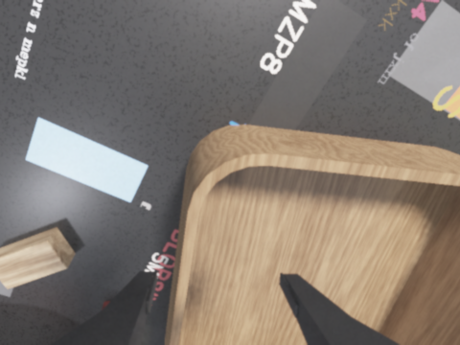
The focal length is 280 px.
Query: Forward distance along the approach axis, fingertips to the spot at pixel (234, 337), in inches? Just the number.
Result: 5.6
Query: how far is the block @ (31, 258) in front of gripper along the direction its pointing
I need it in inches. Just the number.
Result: 3.5
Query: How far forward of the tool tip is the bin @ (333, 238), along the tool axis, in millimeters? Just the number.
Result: 121
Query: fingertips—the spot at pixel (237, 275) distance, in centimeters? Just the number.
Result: 14.8
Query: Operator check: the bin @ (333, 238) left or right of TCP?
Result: right
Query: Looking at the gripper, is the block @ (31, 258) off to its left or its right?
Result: left
